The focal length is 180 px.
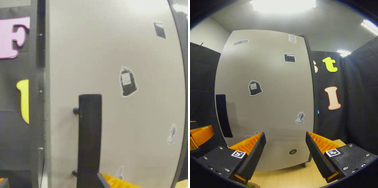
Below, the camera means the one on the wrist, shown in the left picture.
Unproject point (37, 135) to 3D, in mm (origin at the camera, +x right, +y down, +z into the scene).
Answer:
(-122, 107, 372)

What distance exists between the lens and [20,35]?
41.68 inches

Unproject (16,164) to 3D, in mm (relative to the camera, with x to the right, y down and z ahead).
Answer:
(-425, 482, 900)

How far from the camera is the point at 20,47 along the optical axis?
1053 mm

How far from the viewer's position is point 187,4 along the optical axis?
2632 mm

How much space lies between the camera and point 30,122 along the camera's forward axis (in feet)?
1.205

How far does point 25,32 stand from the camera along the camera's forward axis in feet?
3.499

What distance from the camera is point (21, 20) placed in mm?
1067

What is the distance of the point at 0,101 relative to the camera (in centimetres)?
96.3

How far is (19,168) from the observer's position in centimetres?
89.8

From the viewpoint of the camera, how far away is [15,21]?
1.057 metres

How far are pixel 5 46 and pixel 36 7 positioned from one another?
31.48 inches

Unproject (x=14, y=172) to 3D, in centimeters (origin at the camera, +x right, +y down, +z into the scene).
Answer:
(-44.0, 54.6, 88.6)
